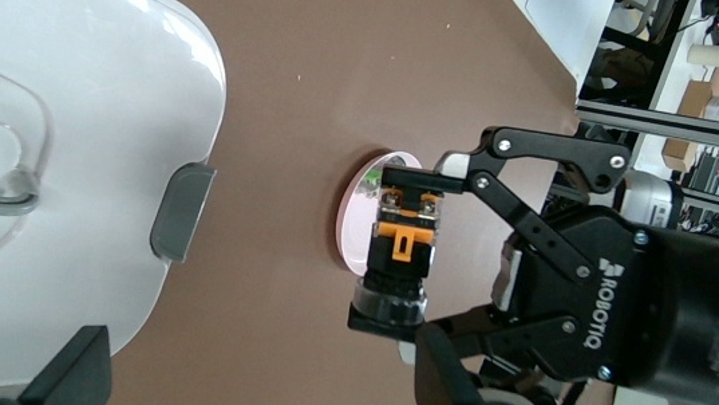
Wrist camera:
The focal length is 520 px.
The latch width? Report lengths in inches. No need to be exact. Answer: 1 inch
